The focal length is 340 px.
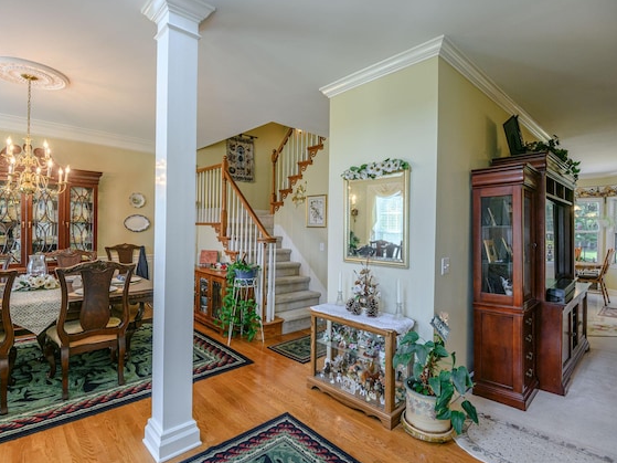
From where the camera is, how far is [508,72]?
9.81 feet

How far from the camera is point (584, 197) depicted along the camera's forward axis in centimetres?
782

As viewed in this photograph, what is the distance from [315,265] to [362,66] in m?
3.06

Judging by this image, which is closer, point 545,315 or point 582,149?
point 545,315

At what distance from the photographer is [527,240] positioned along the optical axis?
2.99 metres

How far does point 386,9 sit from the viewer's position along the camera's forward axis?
2156 mm

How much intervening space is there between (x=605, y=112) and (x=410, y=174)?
2924mm

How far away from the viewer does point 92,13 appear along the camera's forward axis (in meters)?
2.14

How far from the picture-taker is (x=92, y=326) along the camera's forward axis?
8.77 ft

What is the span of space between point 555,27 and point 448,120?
829 millimetres

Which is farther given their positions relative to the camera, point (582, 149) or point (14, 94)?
point (582, 149)

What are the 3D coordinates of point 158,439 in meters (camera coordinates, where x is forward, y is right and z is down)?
(1.93, -0.88, 1.22)

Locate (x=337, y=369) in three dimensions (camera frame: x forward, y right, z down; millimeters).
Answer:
(2837, 236, 1157)

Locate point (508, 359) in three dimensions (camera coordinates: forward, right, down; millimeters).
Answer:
(2803, 1608, 1035)

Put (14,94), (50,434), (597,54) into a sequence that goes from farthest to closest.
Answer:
(14,94)
(597,54)
(50,434)

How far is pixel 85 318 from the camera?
263 centimetres

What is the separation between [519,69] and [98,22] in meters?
3.28

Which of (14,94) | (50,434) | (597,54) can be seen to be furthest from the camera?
(14,94)

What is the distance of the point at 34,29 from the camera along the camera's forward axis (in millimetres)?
2296

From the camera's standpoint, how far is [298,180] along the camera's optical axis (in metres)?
5.64

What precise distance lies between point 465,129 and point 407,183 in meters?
0.79

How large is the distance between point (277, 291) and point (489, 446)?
3082 mm
